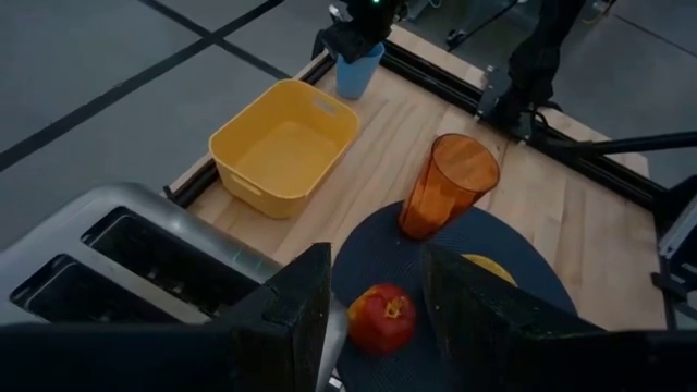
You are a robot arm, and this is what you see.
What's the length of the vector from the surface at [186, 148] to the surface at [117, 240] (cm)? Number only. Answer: 143.3
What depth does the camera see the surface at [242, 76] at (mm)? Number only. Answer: 1895
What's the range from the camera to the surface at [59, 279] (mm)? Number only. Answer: 221
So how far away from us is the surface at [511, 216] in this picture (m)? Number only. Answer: 0.618
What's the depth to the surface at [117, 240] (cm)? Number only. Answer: 25.3
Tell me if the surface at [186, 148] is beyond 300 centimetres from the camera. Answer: No.
